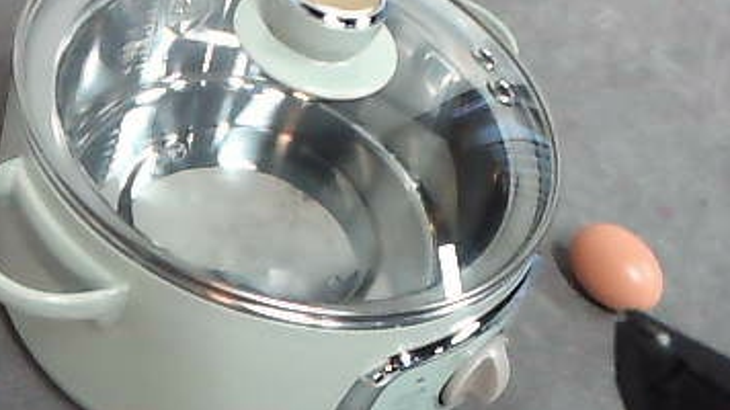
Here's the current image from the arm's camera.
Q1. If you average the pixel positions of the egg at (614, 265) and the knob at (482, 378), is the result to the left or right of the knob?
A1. right

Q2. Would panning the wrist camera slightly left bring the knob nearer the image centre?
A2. no

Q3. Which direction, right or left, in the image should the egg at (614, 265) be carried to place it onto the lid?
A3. left

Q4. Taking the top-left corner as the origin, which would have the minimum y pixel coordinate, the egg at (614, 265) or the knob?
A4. the egg

